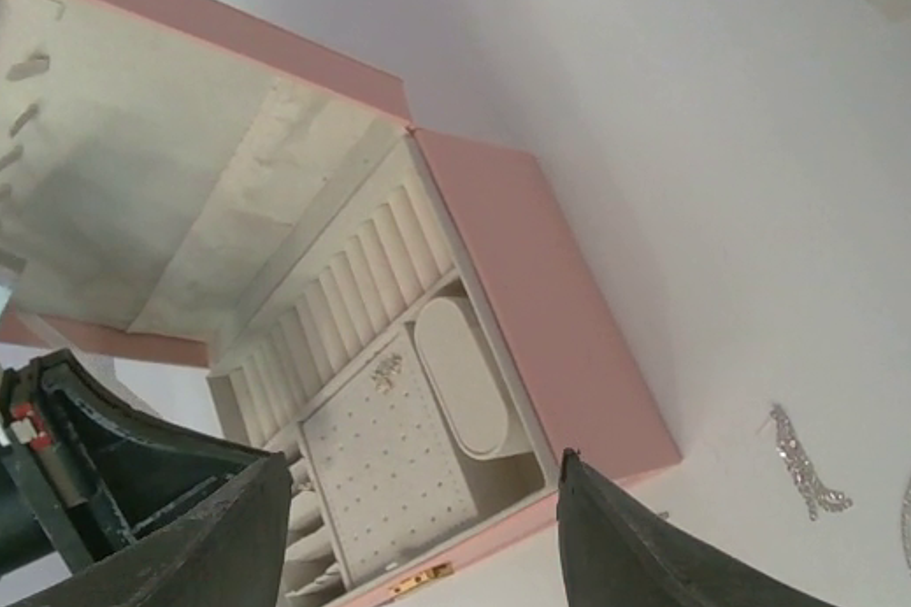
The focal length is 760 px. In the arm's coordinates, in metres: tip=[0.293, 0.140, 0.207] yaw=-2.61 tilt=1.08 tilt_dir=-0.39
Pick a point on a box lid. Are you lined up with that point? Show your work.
Box lid: pixel (157, 137)
Where the gripper would land if lowered straight down: (820, 389)
Gap right in the picture ≈ -0.212 m
Gap up in the picture ≈ 0.101 m
Picture right, in the arm's axes = (cos(yaw), sin(yaw)) = (cos(-2.61), sin(-2.61)) = (-0.862, -0.507)
Picture up, in the arm's axes = (-sin(yaw), cos(yaw)) = (0.507, -0.862)
Move = gap right × picture right + gap up × picture up = -0.212 × (-0.862, -0.507) + 0.101 × (0.507, -0.862) = (0.234, 0.020) m
New position = tip + move = (0.293, 0.140) + (0.234, 0.020) = (0.527, 0.160) m
Distance to move = √(0.234² + 0.020²) = 0.235 m
Lined up (within 0.02 m)? 0.235 ≥ 0.02, so no
